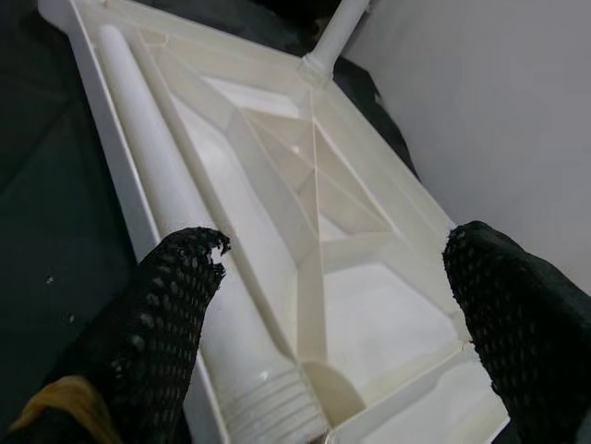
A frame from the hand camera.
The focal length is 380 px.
Of the surface at (90,159) and the surface at (139,301), nearest the camera position is the surface at (139,301).
The surface at (371,144) has a depth from the camera of 46 cm.
By my estimate, the surface at (253,351) is 16 cm from the camera.
